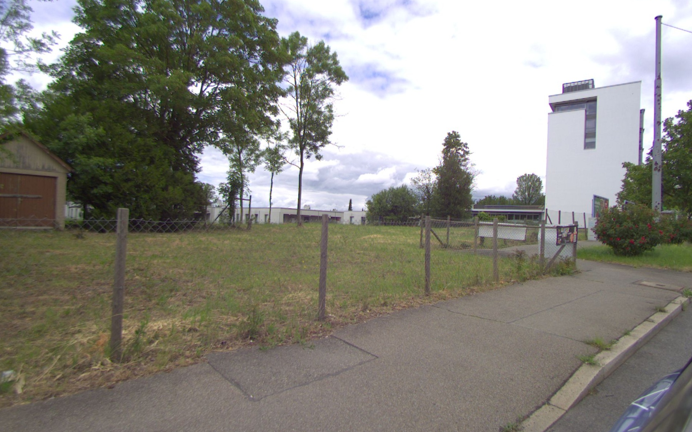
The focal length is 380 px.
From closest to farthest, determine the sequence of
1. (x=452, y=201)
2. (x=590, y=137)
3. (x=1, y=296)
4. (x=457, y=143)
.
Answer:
(x=1, y=296)
(x=452, y=201)
(x=457, y=143)
(x=590, y=137)

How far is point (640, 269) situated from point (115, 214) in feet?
63.8

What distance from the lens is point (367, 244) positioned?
13650 millimetres

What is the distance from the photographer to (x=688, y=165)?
2250 centimetres

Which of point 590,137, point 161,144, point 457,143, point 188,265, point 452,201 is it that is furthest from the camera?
point 590,137

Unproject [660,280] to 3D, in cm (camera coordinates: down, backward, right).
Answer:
(149, -918, 753)

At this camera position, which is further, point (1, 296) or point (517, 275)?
point (517, 275)

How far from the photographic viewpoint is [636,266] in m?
12.0

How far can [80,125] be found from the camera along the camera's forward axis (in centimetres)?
1580

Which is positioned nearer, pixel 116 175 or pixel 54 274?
pixel 54 274

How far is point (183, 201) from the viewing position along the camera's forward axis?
1880 cm

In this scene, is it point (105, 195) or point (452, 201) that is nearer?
point (105, 195)

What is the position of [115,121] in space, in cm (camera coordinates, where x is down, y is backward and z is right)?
(-412, -1696, -1042)

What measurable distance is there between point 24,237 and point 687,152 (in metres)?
31.0

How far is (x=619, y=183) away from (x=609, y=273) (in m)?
66.9

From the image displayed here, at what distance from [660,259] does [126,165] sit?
67.5 feet

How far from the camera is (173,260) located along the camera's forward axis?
863cm

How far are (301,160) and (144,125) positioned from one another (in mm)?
12121

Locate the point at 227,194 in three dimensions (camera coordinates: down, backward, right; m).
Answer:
(-1.25, -23.00, -7.24)

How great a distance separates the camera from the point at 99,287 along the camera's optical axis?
585 centimetres

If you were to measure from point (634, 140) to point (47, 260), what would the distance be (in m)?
78.2

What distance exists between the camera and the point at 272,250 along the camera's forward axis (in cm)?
1147

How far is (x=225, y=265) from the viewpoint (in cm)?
853
